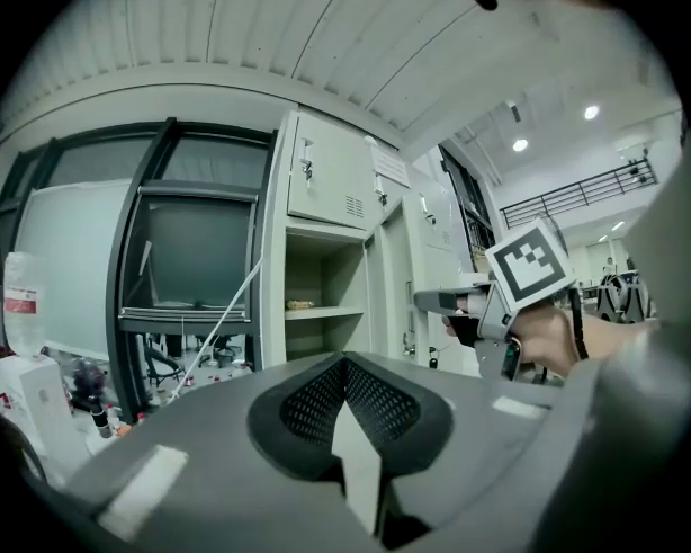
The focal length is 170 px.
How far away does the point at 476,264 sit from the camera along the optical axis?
1.968 meters

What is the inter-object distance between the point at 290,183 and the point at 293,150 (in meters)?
0.135

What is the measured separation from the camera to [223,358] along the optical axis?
2.868ft

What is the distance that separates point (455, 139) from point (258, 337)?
530.8cm

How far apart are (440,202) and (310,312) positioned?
0.920m

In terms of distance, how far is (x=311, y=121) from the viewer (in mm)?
470

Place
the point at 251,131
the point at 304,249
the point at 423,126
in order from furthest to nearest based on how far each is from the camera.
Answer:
1. the point at 423,126
2. the point at 251,131
3. the point at 304,249

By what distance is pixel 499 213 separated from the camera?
12.252 ft

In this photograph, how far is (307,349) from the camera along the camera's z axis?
0.794 metres

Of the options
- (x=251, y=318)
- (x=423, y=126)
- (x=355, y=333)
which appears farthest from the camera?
(x=423, y=126)

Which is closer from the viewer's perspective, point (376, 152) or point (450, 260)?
point (376, 152)

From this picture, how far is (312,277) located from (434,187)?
86.2cm

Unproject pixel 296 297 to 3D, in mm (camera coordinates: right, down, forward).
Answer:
(-238, 104, 805)

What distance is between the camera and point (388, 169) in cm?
64.3

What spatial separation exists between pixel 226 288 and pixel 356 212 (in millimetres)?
1019

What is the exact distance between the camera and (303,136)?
442 millimetres

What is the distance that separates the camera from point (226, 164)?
3.458 feet

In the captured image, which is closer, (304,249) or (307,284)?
(304,249)

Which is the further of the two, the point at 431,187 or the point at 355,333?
the point at 431,187

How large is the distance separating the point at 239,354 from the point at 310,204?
1025mm

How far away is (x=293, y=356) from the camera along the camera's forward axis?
74.9 centimetres

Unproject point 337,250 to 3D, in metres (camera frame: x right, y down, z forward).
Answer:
(-0.035, -0.108, 0.700)

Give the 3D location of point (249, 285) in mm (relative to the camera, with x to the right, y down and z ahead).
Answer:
(-568, 54, 926)
